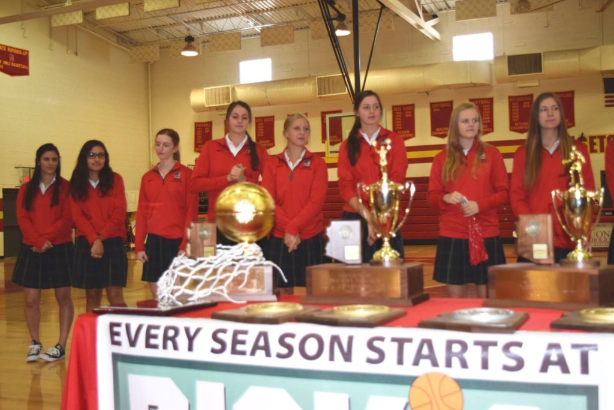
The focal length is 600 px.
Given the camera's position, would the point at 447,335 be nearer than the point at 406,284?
Yes

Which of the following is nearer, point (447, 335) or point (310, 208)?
point (447, 335)

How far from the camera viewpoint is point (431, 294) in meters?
6.22

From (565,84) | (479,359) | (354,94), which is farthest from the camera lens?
(565,84)

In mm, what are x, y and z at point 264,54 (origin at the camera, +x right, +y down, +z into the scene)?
(-1079, -3772, 14977)

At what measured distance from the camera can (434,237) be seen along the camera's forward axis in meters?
14.0

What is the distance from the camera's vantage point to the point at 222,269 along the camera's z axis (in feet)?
6.23

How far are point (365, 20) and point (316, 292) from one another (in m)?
11.6

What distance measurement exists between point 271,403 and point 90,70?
14.1m

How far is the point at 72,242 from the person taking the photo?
13.6 ft

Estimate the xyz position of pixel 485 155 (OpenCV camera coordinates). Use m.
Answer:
(0.82, -0.22, 2.72)

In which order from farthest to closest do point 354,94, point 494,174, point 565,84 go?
point 565,84 > point 354,94 > point 494,174

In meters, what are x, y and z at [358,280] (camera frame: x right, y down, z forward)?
(0.16, 0.23, 1.79)

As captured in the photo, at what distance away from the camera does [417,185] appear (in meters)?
14.0

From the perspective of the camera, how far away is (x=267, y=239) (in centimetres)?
328

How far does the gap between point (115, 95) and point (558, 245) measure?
14.1m

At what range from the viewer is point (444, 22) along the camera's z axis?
44.0 feet

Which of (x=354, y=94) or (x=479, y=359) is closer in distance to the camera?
(x=479, y=359)

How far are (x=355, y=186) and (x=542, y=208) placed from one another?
87 cm

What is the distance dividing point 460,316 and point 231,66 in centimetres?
1463

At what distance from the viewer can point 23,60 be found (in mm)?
10992

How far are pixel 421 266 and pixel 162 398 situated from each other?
2.87ft

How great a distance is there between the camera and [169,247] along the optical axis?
3498 mm
